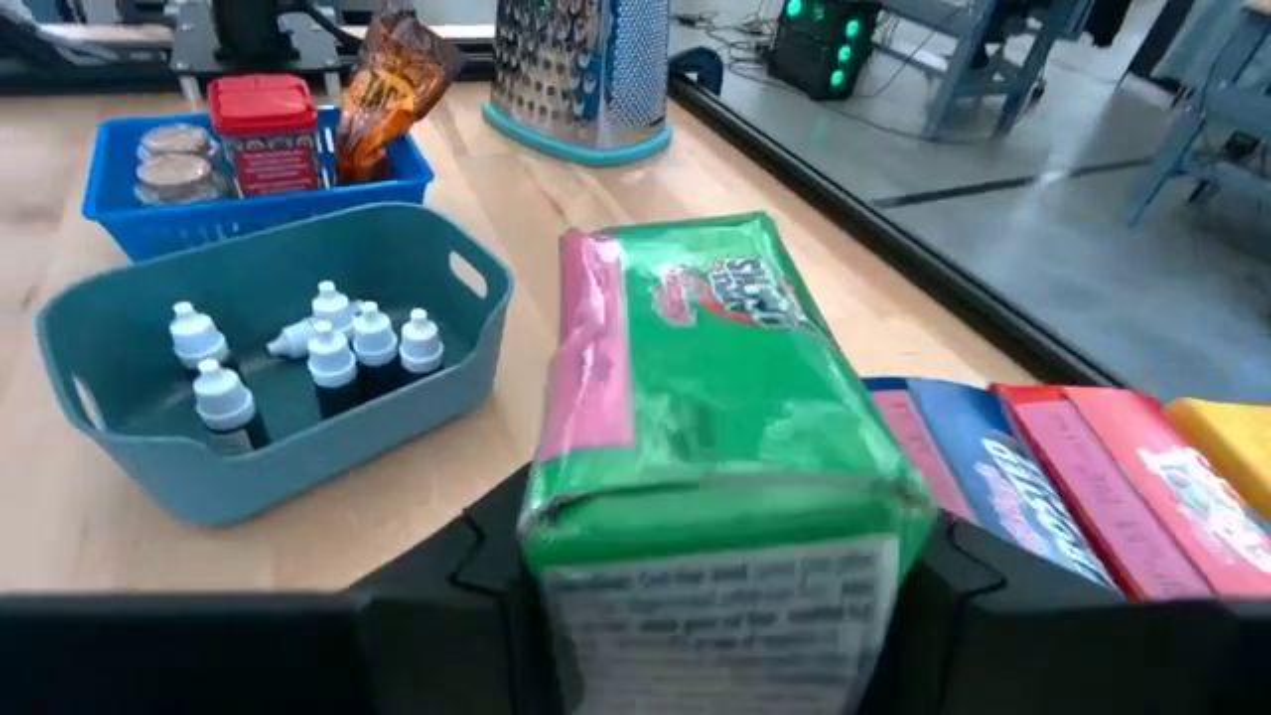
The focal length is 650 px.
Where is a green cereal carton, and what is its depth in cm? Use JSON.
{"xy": [729, 509], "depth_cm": 6.4}
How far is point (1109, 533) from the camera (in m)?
0.115
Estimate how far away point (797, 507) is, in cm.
6.3
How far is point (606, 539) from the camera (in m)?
0.064
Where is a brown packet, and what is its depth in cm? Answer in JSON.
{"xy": [408, 60], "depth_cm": 36.2}
